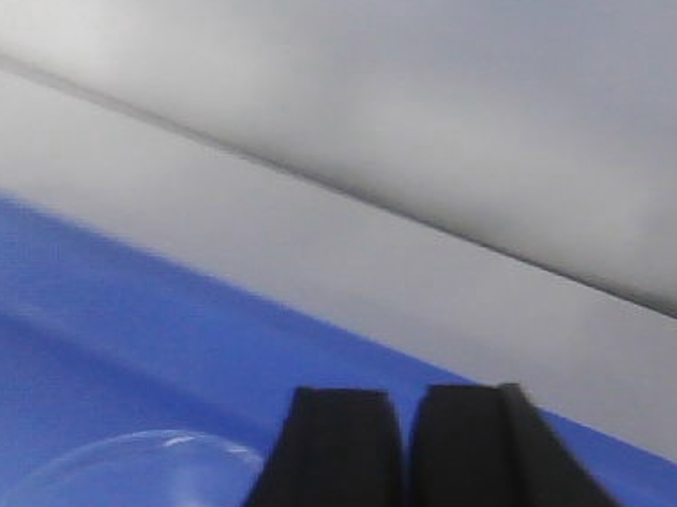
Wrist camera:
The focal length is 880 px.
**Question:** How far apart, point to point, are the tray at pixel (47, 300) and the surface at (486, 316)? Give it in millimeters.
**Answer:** 165 millimeters

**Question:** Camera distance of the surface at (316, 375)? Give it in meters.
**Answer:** 0.289 meters

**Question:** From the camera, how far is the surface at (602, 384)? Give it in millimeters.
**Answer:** 320 millimeters

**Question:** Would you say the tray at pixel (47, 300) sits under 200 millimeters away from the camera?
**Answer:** no

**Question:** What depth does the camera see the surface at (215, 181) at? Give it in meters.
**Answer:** 0.423 meters

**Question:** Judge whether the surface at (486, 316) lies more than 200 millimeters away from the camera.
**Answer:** yes

